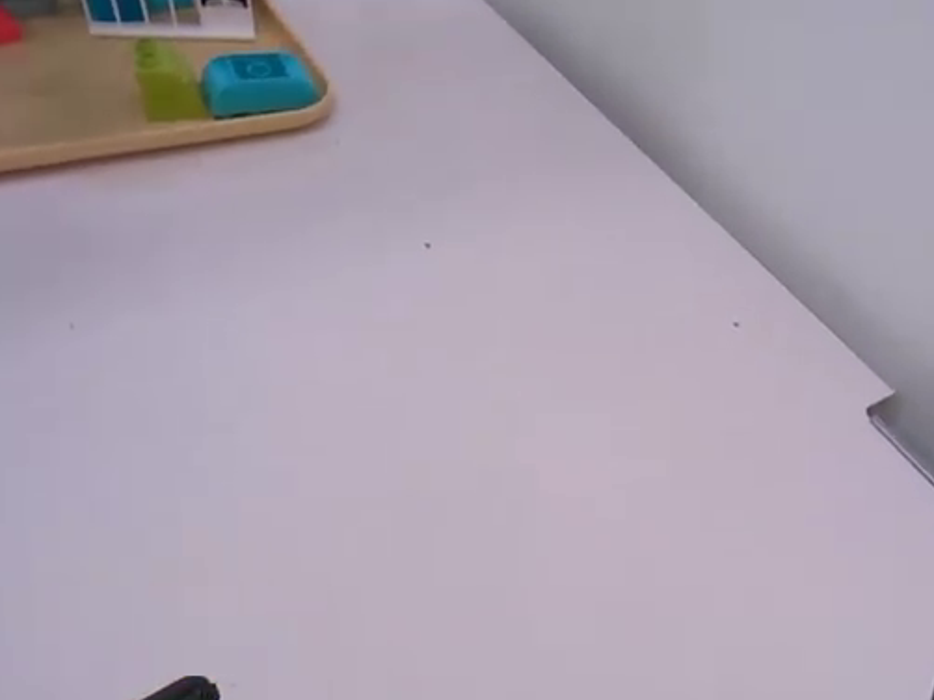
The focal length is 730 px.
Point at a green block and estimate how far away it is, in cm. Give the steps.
Position in the image: (168, 80)
Endpoints: (159, 41), (177, 121)
Span in the image = √((177 - 159)² + (121 - 41)²) = 82 px
True span ≈ 4.4 cm
Distance = focal length · true span / span in the image = 730 · 4.4 / 82 = 39.2 cm
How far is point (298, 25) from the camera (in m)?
0.515
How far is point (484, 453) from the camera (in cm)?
32.3
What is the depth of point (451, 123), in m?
0.475
